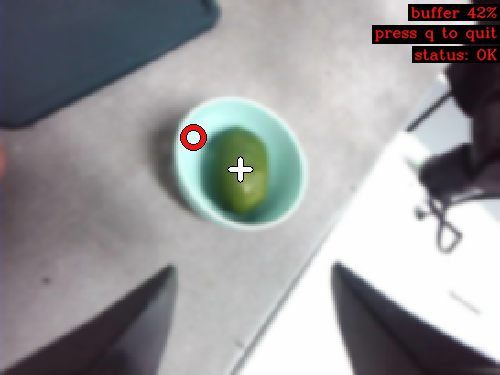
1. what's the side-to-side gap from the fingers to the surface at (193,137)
Left by 60 mm
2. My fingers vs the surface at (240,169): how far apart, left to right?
Left by 15 mm
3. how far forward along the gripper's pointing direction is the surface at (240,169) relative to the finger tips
191 mm
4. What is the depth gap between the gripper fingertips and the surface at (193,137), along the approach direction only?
226 mm
